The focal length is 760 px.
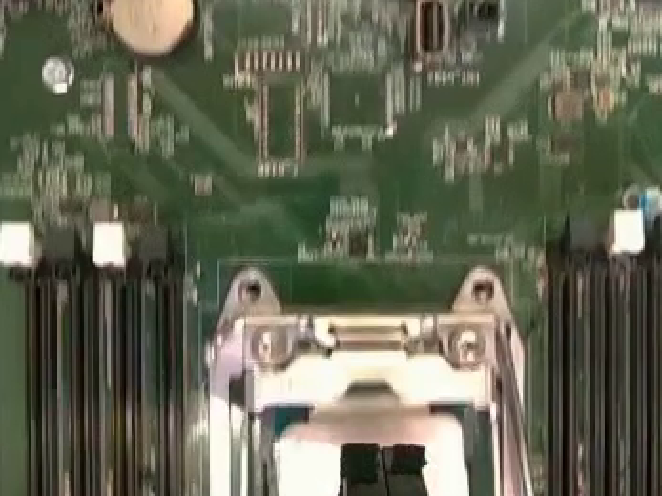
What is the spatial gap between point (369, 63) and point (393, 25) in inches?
0.44

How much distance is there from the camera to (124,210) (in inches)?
7.18

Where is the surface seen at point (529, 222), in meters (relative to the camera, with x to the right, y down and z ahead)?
(0.048, -0.006, 0.183)

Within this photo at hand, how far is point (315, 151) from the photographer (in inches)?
7.15

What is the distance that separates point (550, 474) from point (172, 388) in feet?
0.305

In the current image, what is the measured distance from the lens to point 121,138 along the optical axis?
0.594 ft

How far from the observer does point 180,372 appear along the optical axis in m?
0.184

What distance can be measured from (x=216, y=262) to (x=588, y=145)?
0.094m

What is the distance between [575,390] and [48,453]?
12.7 centimetres

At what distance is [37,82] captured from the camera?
18.0cm

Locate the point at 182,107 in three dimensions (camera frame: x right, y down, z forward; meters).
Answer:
(-0.036, -0.034, 0.181)

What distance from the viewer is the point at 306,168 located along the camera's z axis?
0.597 ft

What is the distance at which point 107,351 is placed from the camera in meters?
0.183

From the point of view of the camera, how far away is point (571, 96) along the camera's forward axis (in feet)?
0.589

